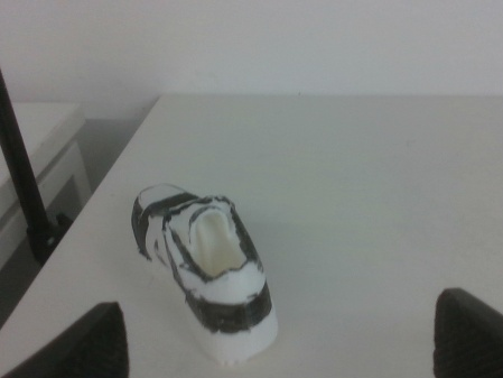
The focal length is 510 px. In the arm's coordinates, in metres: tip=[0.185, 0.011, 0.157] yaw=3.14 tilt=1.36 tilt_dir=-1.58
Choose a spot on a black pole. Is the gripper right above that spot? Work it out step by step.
Black pole: at (7, 134)
Spot straight below the gripper: below the image
Gap right in the image ≈ -0.219 m
Gap up in the image ≈ 0.311 m
Image right, in the arm's axes = (cos(yaw), sin(yaw)) = (cos(3.14), sin(3.14)) = (-1.000, 0.002)
Image up, in the arm's axes = (-sin(yaw), cos(yaw)) = (-0.002, -1.000)
Move = gap right * image right + gap up * image up = -0.219 * (-1.000, 0.002) + 0.311 * (-0.002, -1.000) = (0.218, -0.311) m
New position = tip + move = (0.185, 0.011) + (0.218, -0.311) = (0.403, -0.300) m
Length of the move = sqrt(0.218^2 + (-0.311)^2) = 0.380 m
Lined up (within 0.02 m)? 0.380 >= 0.02, so no
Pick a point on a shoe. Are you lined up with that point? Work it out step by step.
Shoe: at (204, 269)
Spot straight below the gripper: below the image
Gap right in the image ≈ -0.038 m
Gap up in the image ≈ 0.138 m
Image right, in the arm's axes = (cos(yaw), sin(yaw)) = (cos(3.14), sin(3.14)) = (-1.000, 0.002)
Image up, in the arm's axes = (-sin(yaw), cos(yaw)) = (-0.002, -1.000)
Move = gap right * image right + gap up * image up = -0.038 * (-1.000, 0.002) + 0.138 * (-0.002, -1.000) = (0.038, -0.138) m
New position = tip + move = (0.185, 0.011) + (0.038, -0.138) = (0.223, -0.127) m
Length of the move = sqrt(0.038^2 + (-0.138)^2) = 0.143 m
Lined up (within 0.02 m)? 0.143 >= 0.02, so no
